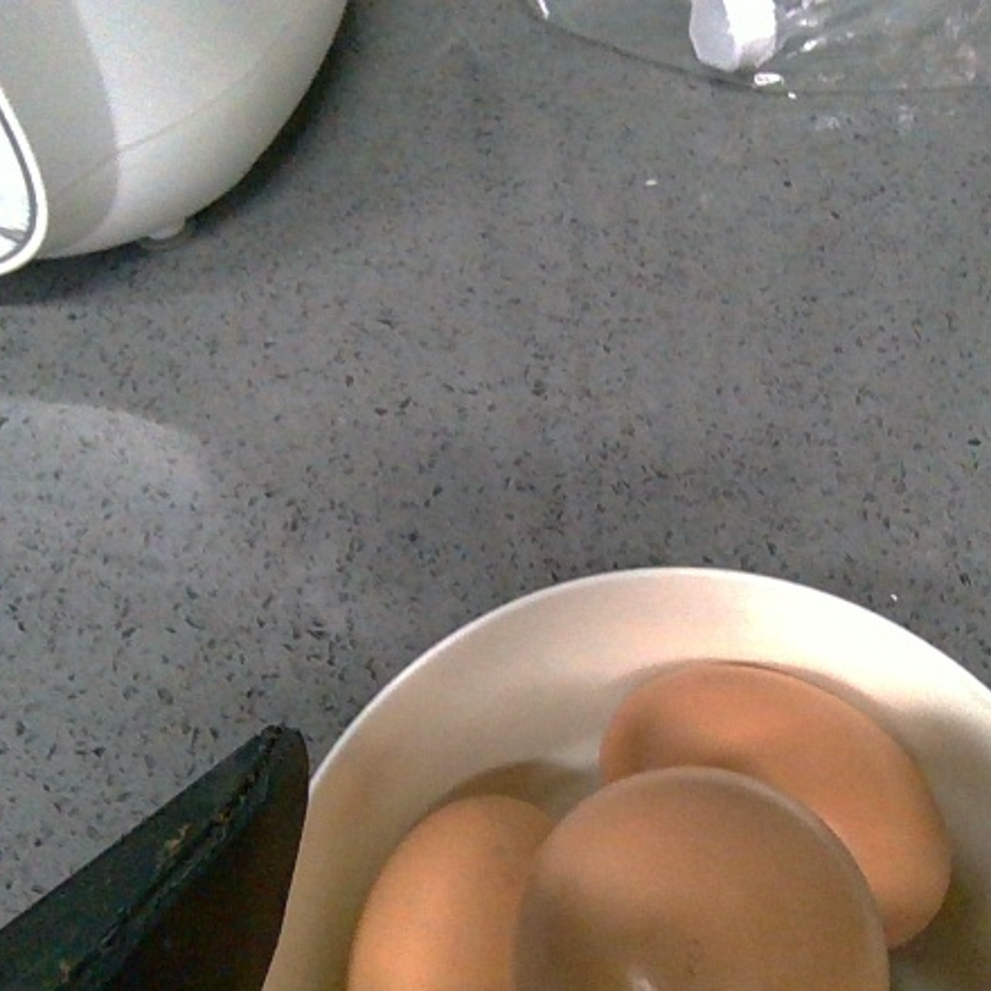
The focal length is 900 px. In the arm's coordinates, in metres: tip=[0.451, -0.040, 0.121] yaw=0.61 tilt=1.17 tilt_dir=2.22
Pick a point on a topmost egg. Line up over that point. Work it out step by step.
Topmost egg: at (699, 933)
Spot straight below the gripper: (653, 763)
Gap right in the picture ≈ 0.005 m
Gap up in the picture ≈ -0.019 m
Picture right, in the arm's axes = (cos(yaw), sin(yaw)) = (cos(0.61), sin(0.61)) = (0.820, 0.573)
Picture up, in the arm's axes = (-sin(yaw), cos(yaw)) = (-0.573, 0.820)
Move = gap right × picture right + gap up × picture up = 0.005 × (0.820, 0.573) + (-0.019) × (-0.573, 0.820) = (0.015, -0.013) m
New position = tip + move = (0.451, -0.040) + (0.015, -0.013) = (0.466, -0.053) m
Length of the move = √(0.015² + (-0.013)²) = 0.01985 m
Lined up before the move (within 0.02 m)? 0.01985 < 0.02, so yes
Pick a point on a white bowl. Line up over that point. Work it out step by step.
White bowl: at (534, 656)
Spot straight below the gripper: (653, 763)
Gap right in the picture ≈ -0.018 m
Gap up in the picture ≈ 0.032 m
Picture right, in the arm's axes = (cos(yaw), sin(yaw)) = (cos(0.61), sin(0.61)) = (0.820, 0.573)
Picture up, in the arm's axes = (-sin(yaw), cos(yaw)) = (-0.573, 0.820)
Move = gap right × picture right + gap up × picture up = -0.018 × (0.820, 0.573) + 0.032 × (-0.573, 0.820) = (-0.033, 0.016) m
New position = tip + move = (0.451, -0.040) + (-0.033, 0.016) = (0.418, -0.024) m
Length of the move = √((-0.033)² + 0.016²) = 0.037 m
Lined up before the move (within 0.02 m)? 0.037 ≥ 0.02, so no
